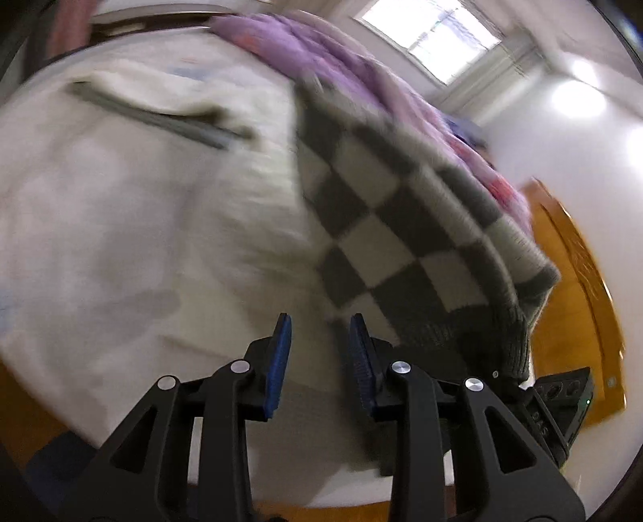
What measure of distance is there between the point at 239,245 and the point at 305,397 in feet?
0.566

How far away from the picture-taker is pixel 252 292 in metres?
0.239

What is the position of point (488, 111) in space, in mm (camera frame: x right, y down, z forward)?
(2133, -1894, 2190)

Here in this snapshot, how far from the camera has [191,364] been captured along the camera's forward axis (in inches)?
7.25

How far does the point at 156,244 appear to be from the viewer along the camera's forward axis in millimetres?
210

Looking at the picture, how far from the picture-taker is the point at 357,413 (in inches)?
9.70

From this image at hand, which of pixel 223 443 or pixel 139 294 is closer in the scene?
pixel 223 443

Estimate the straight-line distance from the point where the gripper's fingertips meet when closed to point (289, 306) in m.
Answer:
0.132

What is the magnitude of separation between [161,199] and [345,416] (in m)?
0.324

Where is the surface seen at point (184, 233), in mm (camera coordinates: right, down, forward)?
(-138, -25, 221)

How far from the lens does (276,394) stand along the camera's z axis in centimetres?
7.8

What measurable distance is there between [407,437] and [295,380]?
0.203m

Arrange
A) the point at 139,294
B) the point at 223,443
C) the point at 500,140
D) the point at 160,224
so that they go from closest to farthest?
the point at 223,443 < the point at 139,294 < the point at 160,224 < the point at 500,140

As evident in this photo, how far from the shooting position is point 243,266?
242 mm

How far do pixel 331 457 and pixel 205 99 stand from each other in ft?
1.631

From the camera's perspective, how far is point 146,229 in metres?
0.210

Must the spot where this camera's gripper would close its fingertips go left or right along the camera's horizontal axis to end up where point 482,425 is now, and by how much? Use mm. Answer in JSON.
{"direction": "right", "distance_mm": 44}

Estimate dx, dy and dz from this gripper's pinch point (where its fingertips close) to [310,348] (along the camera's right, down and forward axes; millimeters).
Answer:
(-11, 62, 122)

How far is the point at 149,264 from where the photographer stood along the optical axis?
0.652 ft

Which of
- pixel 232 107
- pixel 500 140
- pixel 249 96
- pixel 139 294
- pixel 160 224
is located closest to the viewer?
pixel 139 294

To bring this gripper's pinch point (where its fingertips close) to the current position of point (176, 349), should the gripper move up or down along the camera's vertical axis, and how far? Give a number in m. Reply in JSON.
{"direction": "down", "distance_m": 0.047}

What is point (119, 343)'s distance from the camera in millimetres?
151

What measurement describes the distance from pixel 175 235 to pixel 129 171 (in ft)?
0.386

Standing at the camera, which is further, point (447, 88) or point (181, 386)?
point (447, 88)

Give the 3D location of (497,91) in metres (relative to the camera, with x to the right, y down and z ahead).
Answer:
(2.179, -2.077, 1.917)

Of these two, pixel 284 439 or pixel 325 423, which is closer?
pixel 284 439

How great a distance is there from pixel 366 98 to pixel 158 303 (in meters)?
0.796
